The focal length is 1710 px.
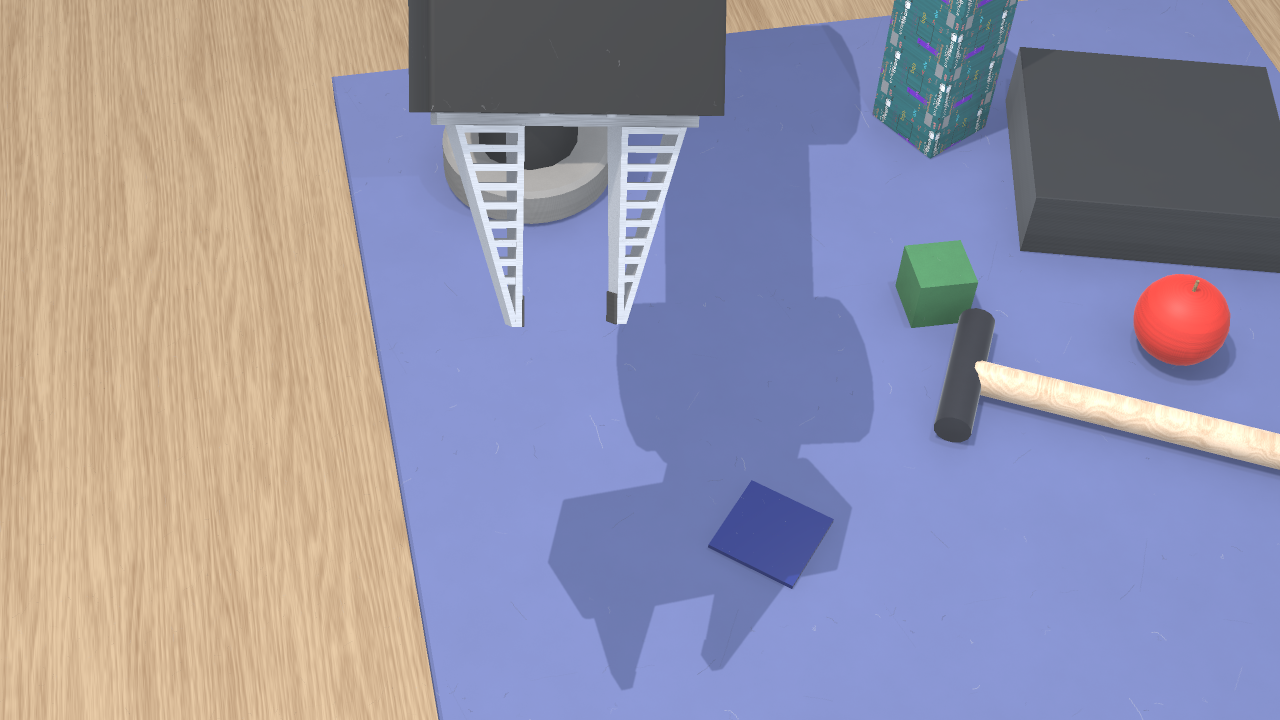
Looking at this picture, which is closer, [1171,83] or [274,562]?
[1171,83]

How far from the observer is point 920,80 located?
1377 mm

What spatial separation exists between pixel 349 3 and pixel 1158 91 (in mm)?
1566

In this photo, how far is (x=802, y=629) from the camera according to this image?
1.11 metres

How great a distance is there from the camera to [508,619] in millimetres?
1107

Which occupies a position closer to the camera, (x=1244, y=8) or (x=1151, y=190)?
(x=1151, y=190)

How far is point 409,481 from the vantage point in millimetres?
1176

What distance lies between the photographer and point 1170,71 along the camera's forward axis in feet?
4.62

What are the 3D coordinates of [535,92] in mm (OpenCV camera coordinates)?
(-50, -127, 810)

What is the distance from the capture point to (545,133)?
1310mm

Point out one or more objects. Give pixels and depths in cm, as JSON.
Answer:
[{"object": "box", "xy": [1145, 159], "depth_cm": 133.7}, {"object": "hammer", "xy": [1079, 402], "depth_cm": 122.0}]

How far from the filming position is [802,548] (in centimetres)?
115.0

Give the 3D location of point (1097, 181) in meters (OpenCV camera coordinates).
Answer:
(0.353, -0.138, 1.318)

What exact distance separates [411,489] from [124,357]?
1.11 meters

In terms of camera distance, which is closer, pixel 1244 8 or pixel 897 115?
pixel 897 115

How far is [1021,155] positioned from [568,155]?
14.37 inches

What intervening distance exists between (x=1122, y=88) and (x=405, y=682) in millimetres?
996

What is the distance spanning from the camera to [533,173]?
133.2cm
